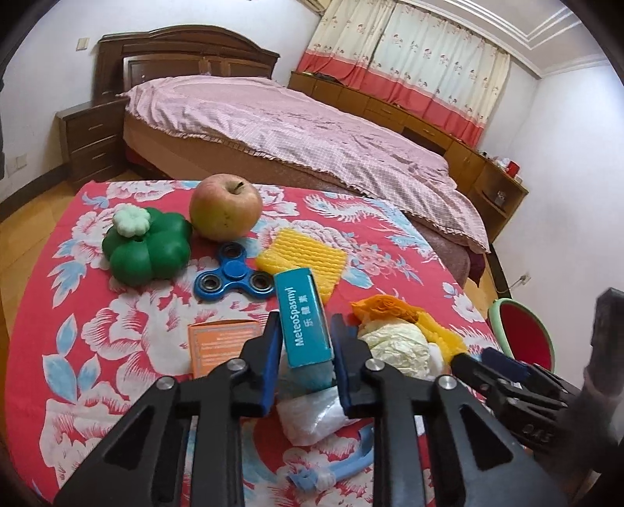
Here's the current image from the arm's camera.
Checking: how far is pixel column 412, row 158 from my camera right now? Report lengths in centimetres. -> I'd say 121.2 cm.
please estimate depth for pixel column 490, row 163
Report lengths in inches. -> 73.3 in.
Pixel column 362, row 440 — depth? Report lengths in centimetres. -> Estimated at 13.6 cm.
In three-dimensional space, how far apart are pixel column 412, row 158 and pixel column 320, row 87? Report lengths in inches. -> They're about 85.7 in apart.
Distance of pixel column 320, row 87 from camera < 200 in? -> Yes.
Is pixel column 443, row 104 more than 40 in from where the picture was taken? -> Yes.
